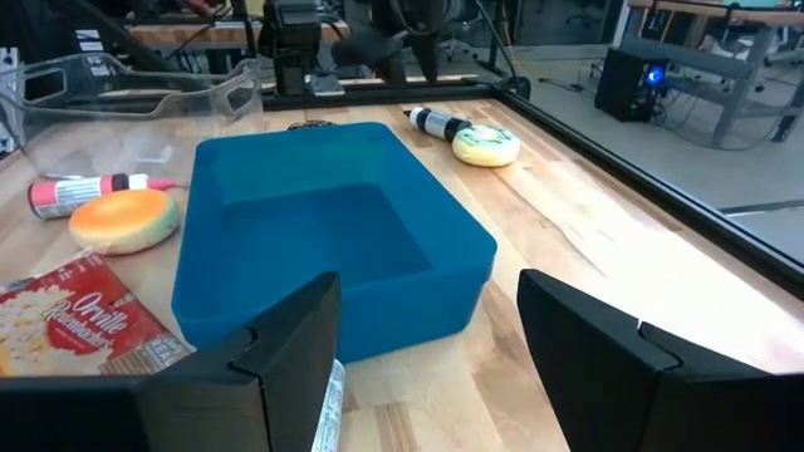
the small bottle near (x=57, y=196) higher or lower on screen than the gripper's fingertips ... higher
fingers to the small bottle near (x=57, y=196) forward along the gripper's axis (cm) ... 26
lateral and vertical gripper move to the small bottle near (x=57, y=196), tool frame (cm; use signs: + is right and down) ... [-33, 5]
